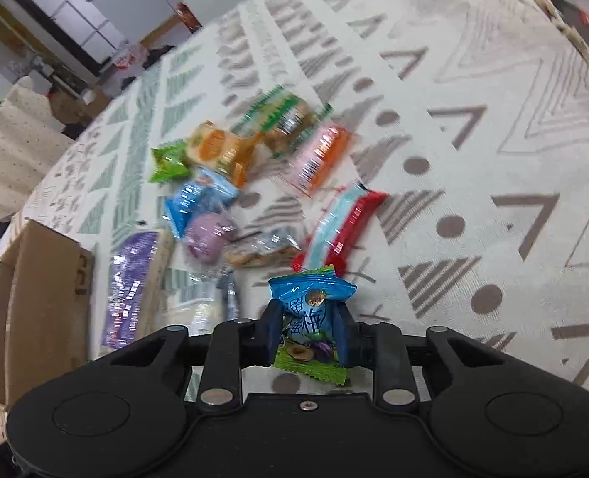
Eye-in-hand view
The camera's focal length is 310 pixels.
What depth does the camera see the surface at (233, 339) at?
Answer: 3.4 inches
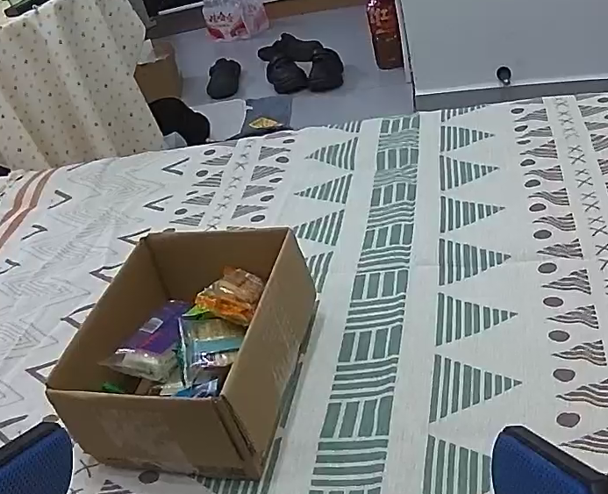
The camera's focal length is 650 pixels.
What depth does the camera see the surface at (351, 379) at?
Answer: 20.2 inches
